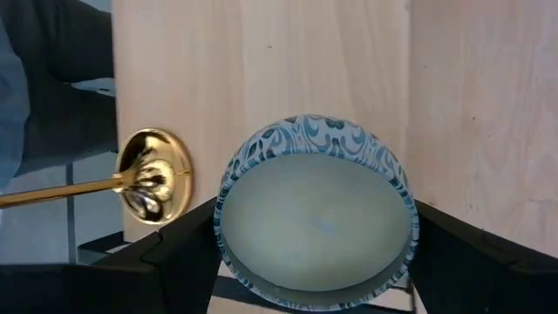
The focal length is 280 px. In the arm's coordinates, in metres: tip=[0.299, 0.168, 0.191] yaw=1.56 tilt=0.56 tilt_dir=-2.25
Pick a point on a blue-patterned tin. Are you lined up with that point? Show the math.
Blue-patterned tin: at (316, 214)
Going straight down, the gripper lands at: (307, 205)
Error right in the image ≈ 0.011 m
Error up in the image ≈ 0.003 m
Image right, in the arm's axes = (cos(yaw), sin(yaw)) = (cos(1.56), sin(1.56)) = (0.011, 1.000)
Image up, in the arm's axes = (-sin(yaw), cos(yaw)) = (-1.000, 0.011)
Move = error right × image right + error up × image up = 0.011 × (0.011, 1.000) + 0.003 × (-1.000, 0.011) = (-0.003, 0.011) m
Target = tip + move = (0.299, 0.168) + (-0.003, 0.011) = (0.296, 0.179) m
Length of the move = √((-0.003)² + 0.011²) = 0.011 m
Lined up (within 0.02 m)? 0.011 < 0.02, so yes
